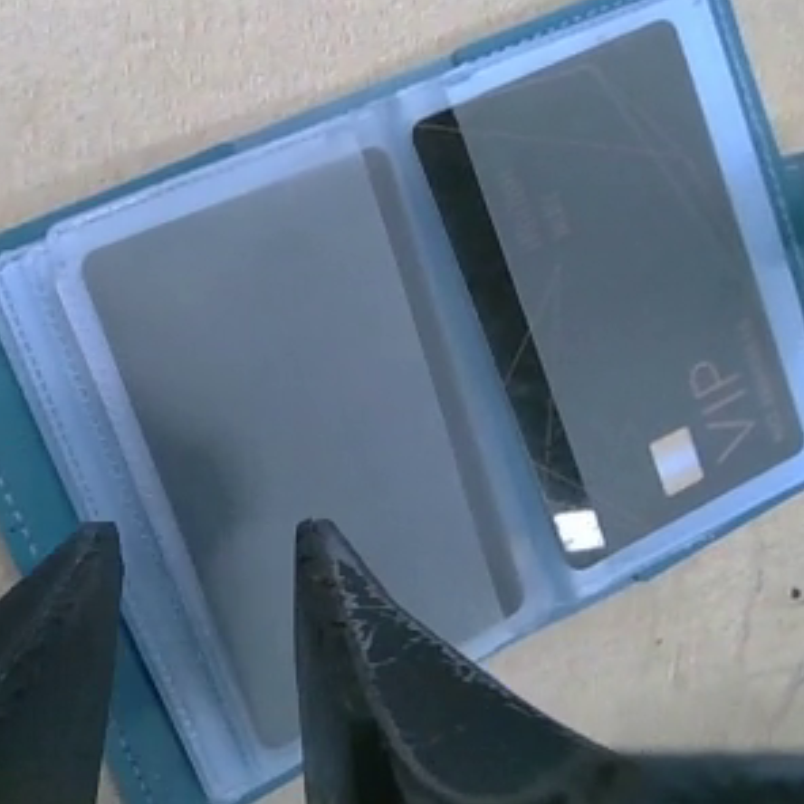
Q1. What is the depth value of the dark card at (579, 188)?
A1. approx. 18.4 cm

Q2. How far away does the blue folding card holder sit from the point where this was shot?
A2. approx. 18.0 cm

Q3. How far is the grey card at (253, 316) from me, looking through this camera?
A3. approx. 16.7 cm

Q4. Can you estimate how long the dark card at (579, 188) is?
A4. approx. 8.5 cm

